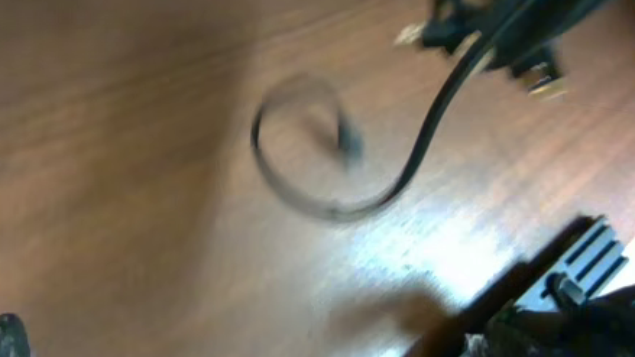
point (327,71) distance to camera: 46 centimetres
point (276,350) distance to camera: 38 centimetres
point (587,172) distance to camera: 60 centimetres
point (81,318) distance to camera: 32 centimetres
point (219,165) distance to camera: 39 centimetres
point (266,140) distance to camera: 41 centimetres
